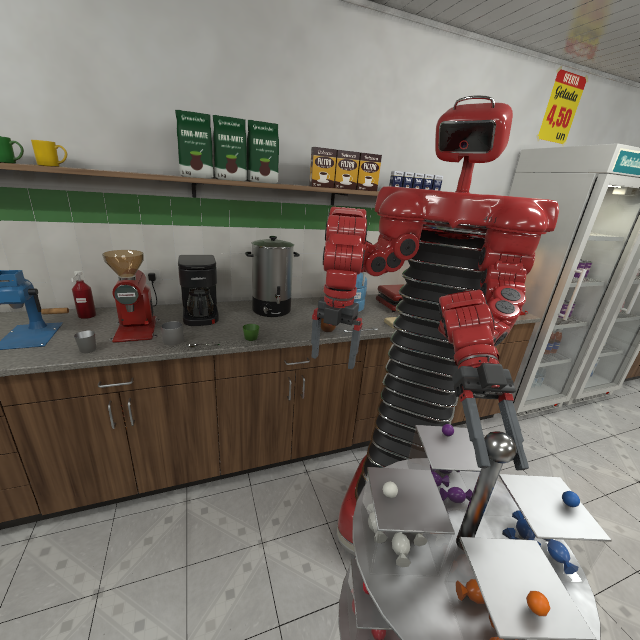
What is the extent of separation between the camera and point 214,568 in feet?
4.84

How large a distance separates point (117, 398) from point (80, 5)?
5.381 ft

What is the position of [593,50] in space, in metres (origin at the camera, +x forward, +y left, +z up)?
(2.029, -1.685, 1.661)

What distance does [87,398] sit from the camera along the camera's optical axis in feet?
4.57

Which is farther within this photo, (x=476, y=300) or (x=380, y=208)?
(x=380, y=208)

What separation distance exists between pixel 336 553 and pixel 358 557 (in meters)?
1.28

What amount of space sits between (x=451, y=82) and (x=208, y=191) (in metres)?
1.61

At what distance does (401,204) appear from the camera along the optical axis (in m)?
1.03

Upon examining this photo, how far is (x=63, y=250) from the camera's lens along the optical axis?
1.66m

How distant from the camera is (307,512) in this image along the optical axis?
1.76 metres

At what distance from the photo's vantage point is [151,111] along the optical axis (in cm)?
156.4

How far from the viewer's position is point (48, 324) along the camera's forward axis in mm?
1568

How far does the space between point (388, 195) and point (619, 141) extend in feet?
9.43

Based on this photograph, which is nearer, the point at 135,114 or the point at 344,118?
the point at 135,114

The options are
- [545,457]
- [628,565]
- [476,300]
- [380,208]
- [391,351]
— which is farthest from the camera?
[545,457]

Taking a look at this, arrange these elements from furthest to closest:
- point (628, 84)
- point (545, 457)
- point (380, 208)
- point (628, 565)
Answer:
point (628, 84) > point (545, 457) > point (628, 565) > point (380, 208)

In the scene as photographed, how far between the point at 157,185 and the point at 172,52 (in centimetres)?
58.7

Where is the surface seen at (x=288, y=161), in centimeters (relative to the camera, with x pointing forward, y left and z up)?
(186.0, 17.8, 89.5)

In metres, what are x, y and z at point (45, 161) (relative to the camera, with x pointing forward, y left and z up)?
(1.368, 1.140, 0.658)

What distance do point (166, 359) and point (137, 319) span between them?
0.31 meters

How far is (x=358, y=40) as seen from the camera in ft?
5.73

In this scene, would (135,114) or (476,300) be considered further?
(135,114)

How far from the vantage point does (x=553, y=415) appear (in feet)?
8.93
